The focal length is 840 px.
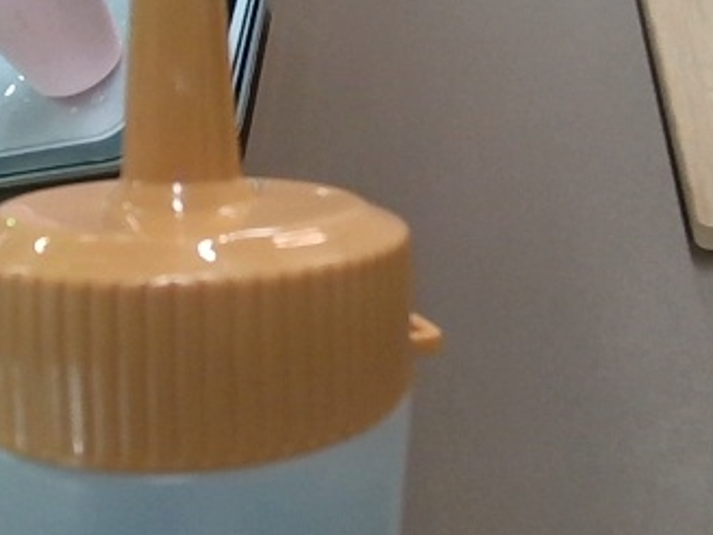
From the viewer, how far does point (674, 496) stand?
294mm

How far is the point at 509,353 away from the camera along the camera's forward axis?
0.337 meters

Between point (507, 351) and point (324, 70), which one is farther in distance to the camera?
point (324, 70)

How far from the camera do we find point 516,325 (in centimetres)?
34.4

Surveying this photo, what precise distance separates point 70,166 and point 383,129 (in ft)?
0.553

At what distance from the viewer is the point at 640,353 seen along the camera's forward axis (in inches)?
12.77

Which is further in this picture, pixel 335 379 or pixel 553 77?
pixel 553 77

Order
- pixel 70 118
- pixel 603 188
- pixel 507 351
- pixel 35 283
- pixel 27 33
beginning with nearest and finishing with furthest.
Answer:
1. pixel 35 283
2. pixel 507 351
3. pixel 603 188
4. pixel 27 33
5. pixel 70 118

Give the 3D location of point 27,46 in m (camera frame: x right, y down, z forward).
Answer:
(-0.166, -0.111, 0.403)

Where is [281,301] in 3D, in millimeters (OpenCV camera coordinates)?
(-7, 3, 79)

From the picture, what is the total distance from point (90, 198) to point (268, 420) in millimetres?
34

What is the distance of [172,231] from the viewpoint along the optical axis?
0.084 metres

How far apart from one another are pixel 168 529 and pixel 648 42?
1.268 ft

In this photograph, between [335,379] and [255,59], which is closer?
[335,379]

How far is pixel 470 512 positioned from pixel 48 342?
25.4 cm

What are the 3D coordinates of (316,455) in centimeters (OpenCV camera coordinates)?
(-0.4, 1.8, 8.4)

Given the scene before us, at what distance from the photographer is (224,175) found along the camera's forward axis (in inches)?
3.70

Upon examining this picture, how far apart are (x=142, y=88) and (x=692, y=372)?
0.894 feet

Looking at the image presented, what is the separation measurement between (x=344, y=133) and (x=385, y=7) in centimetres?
9.6

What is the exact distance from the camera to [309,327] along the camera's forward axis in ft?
0.264

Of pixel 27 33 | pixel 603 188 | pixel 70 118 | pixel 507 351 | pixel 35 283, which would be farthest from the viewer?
pixel 70 118

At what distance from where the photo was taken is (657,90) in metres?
0.395

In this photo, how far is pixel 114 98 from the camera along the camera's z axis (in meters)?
0.436
